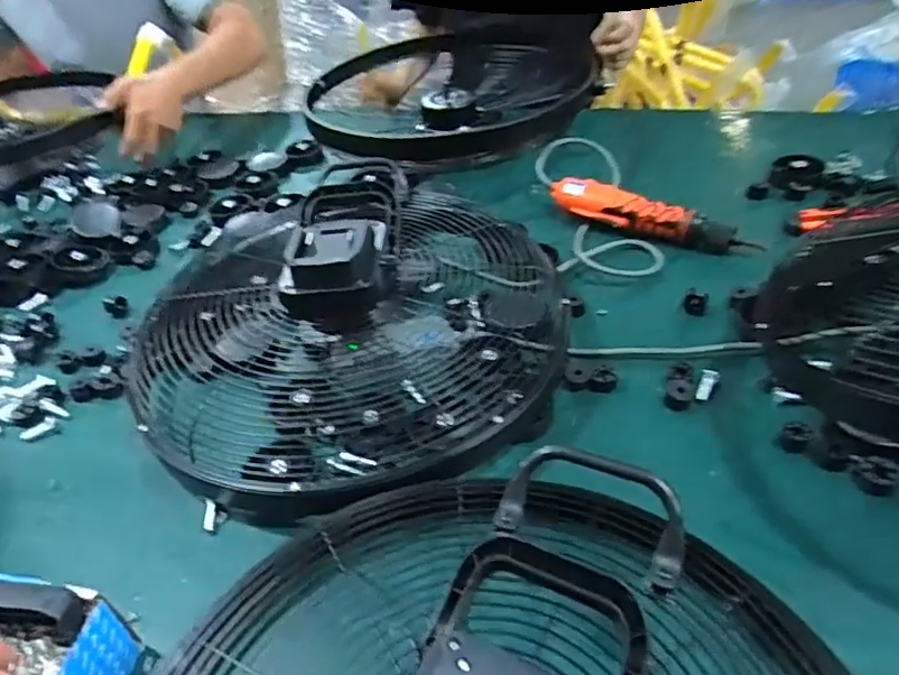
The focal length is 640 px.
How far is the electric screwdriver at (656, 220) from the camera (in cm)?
80.2
